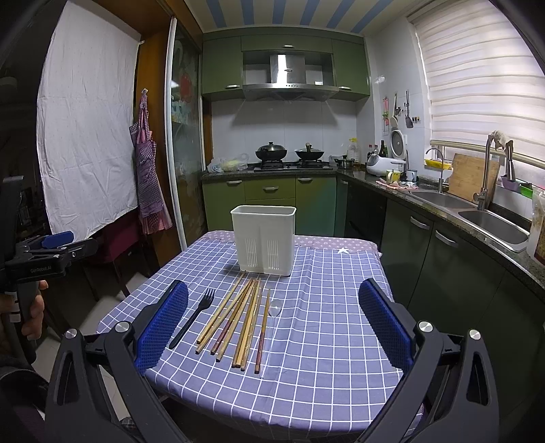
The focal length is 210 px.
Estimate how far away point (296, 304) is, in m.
0.398
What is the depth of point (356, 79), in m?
1.668
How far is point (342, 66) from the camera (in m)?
1.617
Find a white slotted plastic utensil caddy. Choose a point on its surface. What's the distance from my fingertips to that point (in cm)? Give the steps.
Where the fingertips would meet: at (272, 283), depth ≈ 12.9 cm
White slotted plastic utensil caddy: at (264, 229), depth ≈ 46.4 cm
Ahead = object depth − fingertip depth = 46.4 − 12.9 = 33.5 cm
Right of the fingertips ≈ -1.5 cm
Down from the fingertips ≈ -2.6 cm
Distance = √(ahead² + right² + down²) = √(33.5² + (-1.5)² + (-2.6)²) = 33.6 cm
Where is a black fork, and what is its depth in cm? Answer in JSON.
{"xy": [205, 303], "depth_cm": 40.7}
